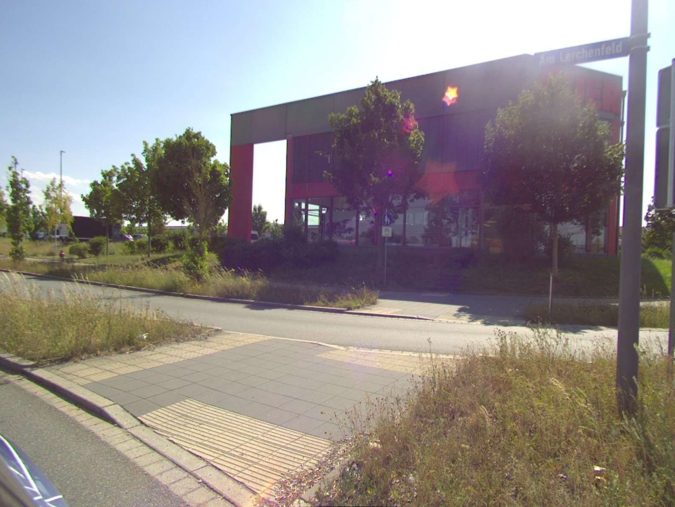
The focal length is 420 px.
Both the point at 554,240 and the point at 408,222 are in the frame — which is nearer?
the point at 554,240

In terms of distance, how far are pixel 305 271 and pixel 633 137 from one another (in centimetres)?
1935

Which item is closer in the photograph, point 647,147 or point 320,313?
point 647,147

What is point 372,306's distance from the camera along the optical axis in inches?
493

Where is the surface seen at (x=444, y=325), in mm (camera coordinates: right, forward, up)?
(2484, 9682, -1616)

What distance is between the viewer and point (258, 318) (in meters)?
10.1

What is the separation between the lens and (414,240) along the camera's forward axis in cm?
2904

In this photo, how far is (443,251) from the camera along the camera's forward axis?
906 inches

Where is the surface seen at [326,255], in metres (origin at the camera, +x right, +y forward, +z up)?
(-0.58, 23.22, -0.11)

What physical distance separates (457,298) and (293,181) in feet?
65.7

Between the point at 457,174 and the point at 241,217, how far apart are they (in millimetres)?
18156

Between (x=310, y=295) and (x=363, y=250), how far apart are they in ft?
40.6

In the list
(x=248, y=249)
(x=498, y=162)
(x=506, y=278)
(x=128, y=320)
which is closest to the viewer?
(x=128, y=320)

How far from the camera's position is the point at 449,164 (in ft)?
82.2

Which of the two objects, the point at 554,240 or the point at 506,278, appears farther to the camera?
the point at 554,240

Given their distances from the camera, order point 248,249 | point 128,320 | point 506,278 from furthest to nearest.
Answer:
point 248,249 > point 506,278 > point 128,320

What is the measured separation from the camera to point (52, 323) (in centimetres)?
618

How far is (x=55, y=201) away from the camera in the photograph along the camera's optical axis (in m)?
37.8

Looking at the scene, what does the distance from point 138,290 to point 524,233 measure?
17086 millimetres

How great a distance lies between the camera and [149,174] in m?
25.8

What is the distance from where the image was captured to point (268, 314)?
11.0 m

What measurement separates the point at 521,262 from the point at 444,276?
5.31 meters

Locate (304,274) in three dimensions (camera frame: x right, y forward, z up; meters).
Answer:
(-1.62, 21.40, -1.04)
